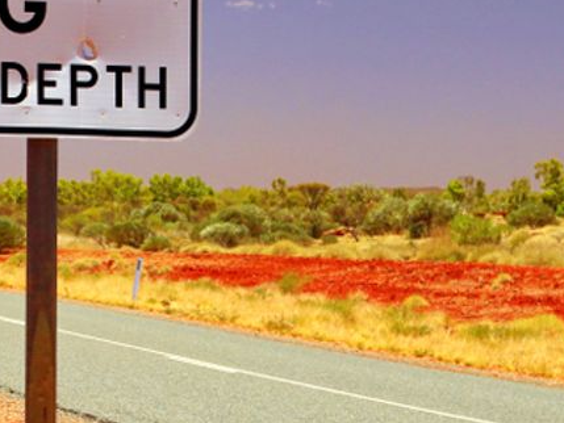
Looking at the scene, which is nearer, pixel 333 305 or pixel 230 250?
pixel 333 305

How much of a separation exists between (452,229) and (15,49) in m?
45.0

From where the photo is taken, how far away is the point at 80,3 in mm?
3213

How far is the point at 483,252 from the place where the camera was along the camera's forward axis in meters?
40.5

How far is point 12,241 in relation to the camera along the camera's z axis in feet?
145

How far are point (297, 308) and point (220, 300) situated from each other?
5.82ft

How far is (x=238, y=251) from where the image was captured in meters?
45.6

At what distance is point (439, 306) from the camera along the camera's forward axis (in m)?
25.0

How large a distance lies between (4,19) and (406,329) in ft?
55.7

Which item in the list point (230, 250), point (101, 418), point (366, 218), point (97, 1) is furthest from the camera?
point (366, 218)

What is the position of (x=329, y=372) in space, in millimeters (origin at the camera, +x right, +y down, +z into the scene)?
(515, 1817, 13891)

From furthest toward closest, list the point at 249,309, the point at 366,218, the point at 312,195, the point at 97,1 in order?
1. the point at 312,195
2. the point at 366,218
3. the point at 249,309
4. the point at 97,1

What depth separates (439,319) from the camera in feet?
71.4

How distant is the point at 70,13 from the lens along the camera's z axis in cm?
320

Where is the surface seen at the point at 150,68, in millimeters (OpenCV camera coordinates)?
(-353, -383, 3237)

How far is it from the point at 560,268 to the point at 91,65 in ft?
106

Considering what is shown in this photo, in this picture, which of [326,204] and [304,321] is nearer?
[304,321]

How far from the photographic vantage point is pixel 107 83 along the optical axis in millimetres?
3206

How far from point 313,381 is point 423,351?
15.0 feet

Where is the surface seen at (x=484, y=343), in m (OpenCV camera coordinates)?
(2.89, 1.92, 18.18)

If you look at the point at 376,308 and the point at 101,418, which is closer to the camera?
the point at 101,418

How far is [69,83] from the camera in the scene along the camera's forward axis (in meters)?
3.20

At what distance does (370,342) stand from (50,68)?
15001 millimetres
